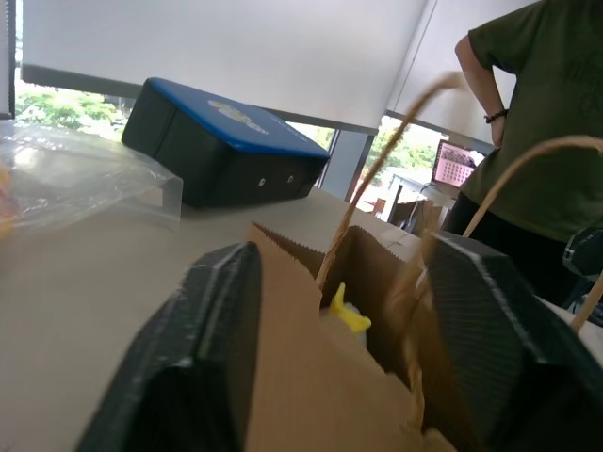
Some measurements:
Measured from the camera, the spot at pixel 213,132 sits behind the spot at pixel 479,291 by 38.4 cm.
Measured from the camera, the spot at pixel 506,127 sits behind the spot at pixel 217,63 by 18.1 cm.
Measured from the camera, the spot at pixel 64,187 sits behind the spot at pixel 479,264 by 30.6 cm.
Relative to the camera, the spot at pixel 55,195 sits at a depth of 37.5 cm.
Measured in 3D, the distance from the spot at pixel 55,195 to the spot at pixel 213,132 is 18.4 cm.
